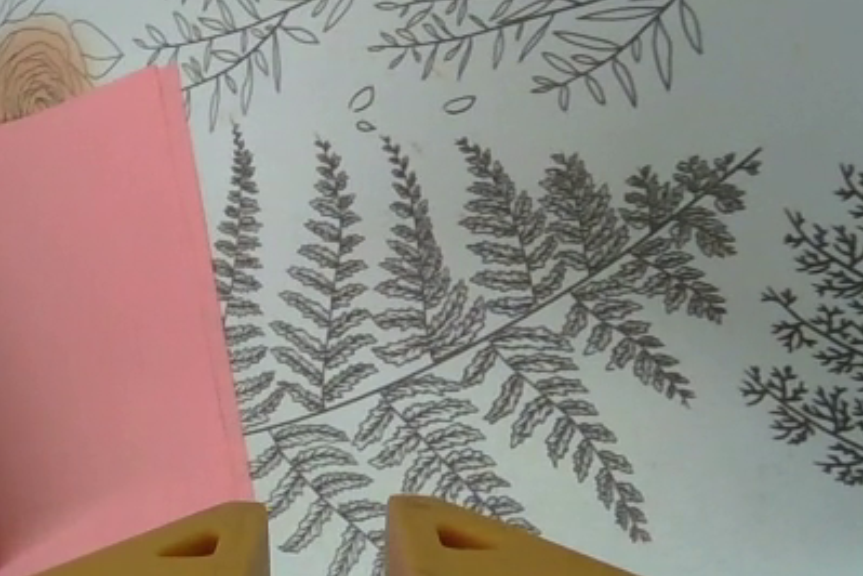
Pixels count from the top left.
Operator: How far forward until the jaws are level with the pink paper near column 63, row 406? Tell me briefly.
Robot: Something like 78 mm.
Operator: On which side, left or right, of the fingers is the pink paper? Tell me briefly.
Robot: Left, I think.
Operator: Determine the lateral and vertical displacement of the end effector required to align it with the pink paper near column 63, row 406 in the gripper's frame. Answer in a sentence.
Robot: Move the gripper 56 mm left and 42 mm down.
